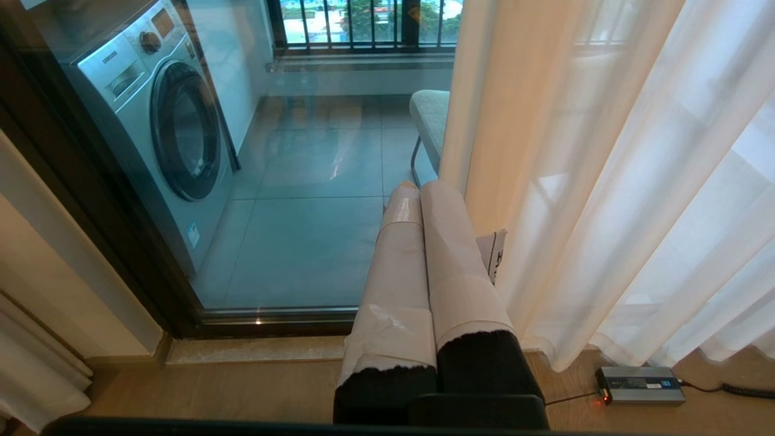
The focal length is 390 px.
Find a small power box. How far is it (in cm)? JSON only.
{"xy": [641, 384], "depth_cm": 118.5}
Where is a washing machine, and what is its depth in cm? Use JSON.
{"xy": [163, 122], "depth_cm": 78.4}
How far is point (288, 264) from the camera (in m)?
1.12
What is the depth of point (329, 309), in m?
1.31
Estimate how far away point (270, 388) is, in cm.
120.6
